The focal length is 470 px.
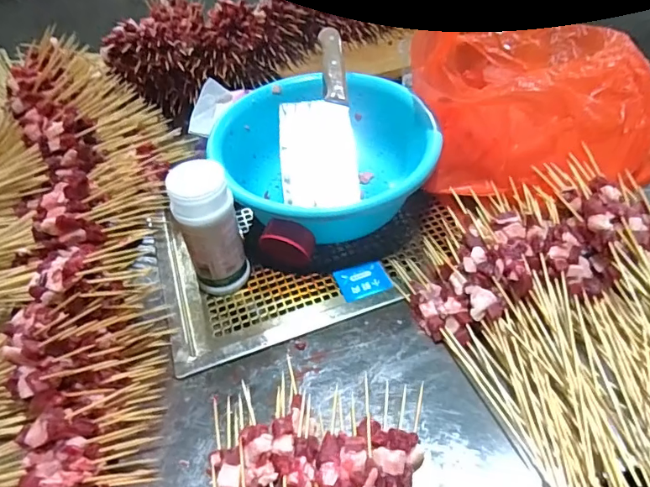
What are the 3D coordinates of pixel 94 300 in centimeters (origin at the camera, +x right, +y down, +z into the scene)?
(-21.5, 5.3, 43.9)

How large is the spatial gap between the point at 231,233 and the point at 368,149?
0.288 m

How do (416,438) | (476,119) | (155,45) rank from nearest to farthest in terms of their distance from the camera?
(416,438) < (476,119) < (155,45)

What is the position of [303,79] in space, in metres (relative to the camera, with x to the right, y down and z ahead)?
(-0.032, -0.243, 0.695)

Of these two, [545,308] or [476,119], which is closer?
[545,308]

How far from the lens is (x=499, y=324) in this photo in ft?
1.527

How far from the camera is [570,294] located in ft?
1.480

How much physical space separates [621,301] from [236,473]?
1.279 feet

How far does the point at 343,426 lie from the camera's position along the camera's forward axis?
0.428 m

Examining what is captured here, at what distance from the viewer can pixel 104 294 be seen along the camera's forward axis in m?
0.446

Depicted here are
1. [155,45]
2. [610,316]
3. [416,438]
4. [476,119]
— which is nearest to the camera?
[416,438]

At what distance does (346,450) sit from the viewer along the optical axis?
0.407 m

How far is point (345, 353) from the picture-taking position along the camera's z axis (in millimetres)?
490

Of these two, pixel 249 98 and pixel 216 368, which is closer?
pixel 216 368

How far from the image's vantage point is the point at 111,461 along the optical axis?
1.309ft

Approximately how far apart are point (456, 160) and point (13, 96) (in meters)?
0.547

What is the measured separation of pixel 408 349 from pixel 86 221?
13.58 inches

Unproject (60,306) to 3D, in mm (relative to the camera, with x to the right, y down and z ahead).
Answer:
(-233, 55, 414)

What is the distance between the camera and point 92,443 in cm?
39.6

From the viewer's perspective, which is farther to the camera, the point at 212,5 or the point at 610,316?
the point at 212,5

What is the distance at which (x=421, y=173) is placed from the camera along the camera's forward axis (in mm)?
574

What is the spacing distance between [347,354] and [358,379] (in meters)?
0.030

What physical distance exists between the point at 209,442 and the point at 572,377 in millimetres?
337
